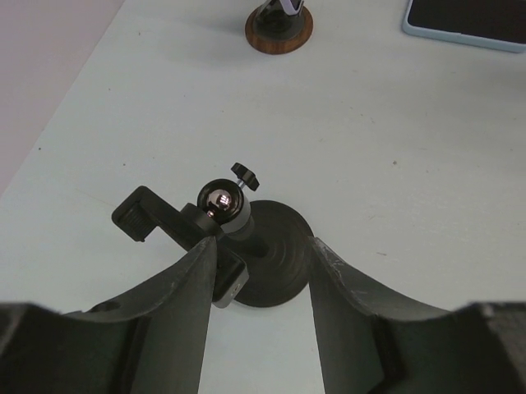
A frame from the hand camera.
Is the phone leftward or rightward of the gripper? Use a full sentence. Horizontally, the phone is offset from the gripper to the right.
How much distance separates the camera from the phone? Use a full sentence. Along the camera's viewing axis, the phone is 39.1 centimeters out.
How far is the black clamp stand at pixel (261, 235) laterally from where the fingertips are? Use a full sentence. Centering the tool tip on the black clamp stand at pixel (261, 235) calls for a sideways translation of 0.2 centimeters left.
